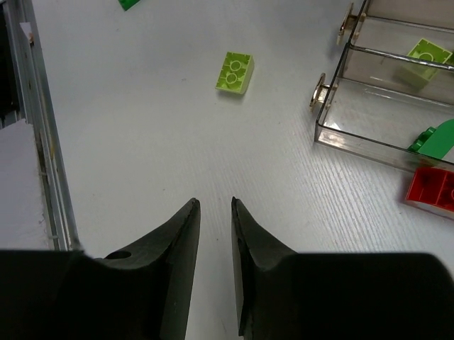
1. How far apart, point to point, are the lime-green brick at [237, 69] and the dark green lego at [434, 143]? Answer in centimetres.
21.6 cm
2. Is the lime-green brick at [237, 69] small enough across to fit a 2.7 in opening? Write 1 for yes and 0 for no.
1
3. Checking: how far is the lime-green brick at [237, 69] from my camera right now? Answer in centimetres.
33.1 cm
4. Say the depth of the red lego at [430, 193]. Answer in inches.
9.3 in
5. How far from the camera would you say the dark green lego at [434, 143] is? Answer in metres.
0.244 m
